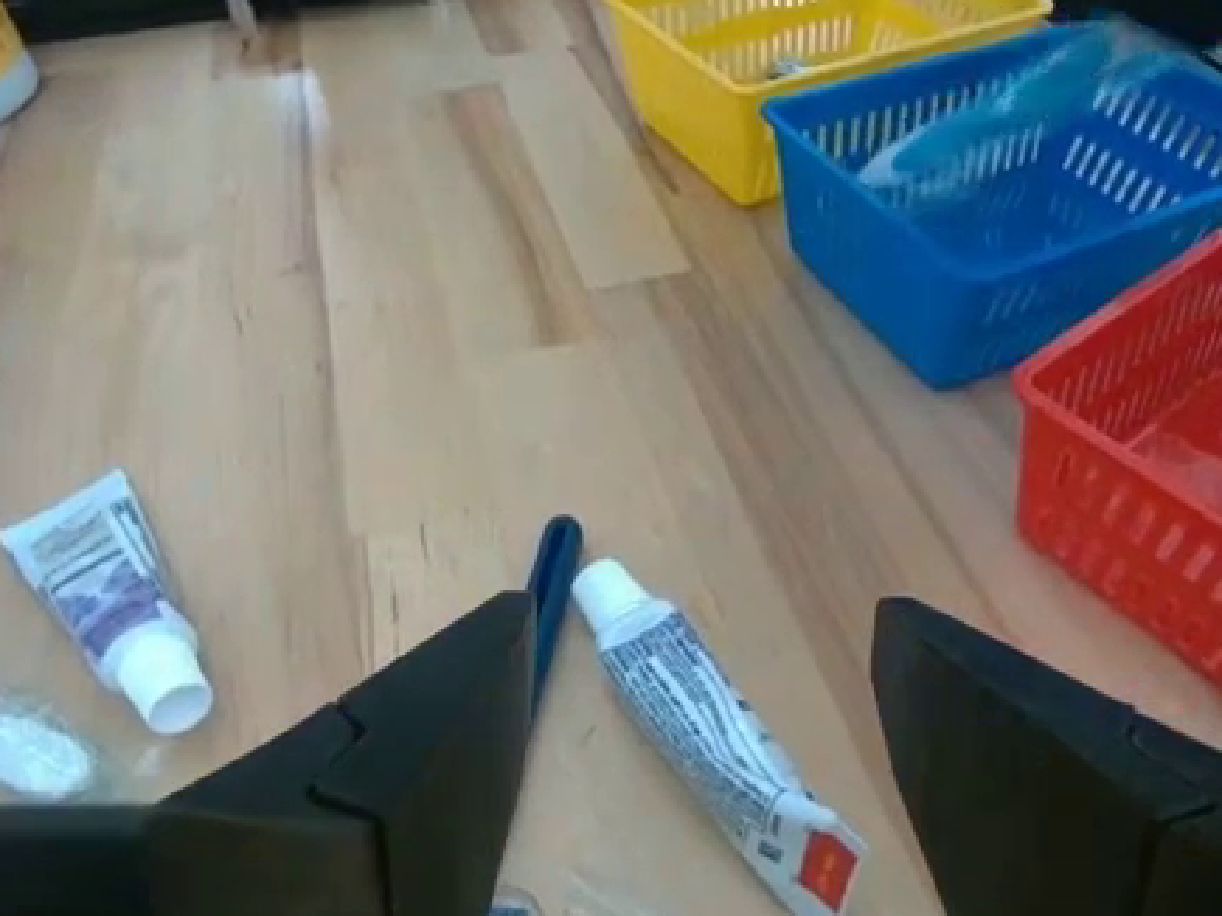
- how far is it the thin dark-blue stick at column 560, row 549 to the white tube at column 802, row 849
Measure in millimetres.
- Roughly 103 mm
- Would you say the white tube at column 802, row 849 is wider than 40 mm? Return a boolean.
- False
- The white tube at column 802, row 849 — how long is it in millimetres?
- Roughly 98 mm
